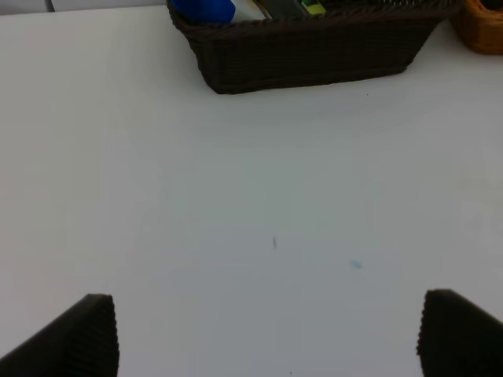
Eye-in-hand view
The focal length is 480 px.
| left or right the dark basket at (314, 59) | Right |
| the dark basket at (314, 59) up/down offset (gripper frame) | Up by 0.5 centimeters |
